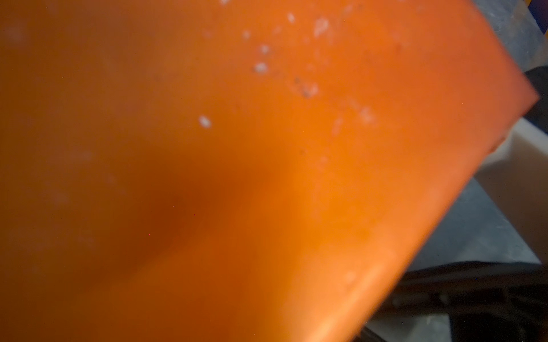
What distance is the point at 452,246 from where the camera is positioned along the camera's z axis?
146 mm

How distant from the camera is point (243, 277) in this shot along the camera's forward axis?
1.72 inches

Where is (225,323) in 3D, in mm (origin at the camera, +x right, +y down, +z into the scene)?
(-9, 32, 42)

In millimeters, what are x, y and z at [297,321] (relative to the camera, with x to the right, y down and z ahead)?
(7, 33, 44)

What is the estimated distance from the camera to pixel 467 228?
0.509 ft

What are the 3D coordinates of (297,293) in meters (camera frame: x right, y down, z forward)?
(0.007, 0.028, 0.045)

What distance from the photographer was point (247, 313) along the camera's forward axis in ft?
0.140

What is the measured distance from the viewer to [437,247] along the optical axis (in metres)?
0.141

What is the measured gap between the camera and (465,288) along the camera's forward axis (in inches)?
2.54

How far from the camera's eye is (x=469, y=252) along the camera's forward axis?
15.0 centimetres

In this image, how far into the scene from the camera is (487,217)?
165 millimetres

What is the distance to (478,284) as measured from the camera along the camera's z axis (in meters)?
0.064
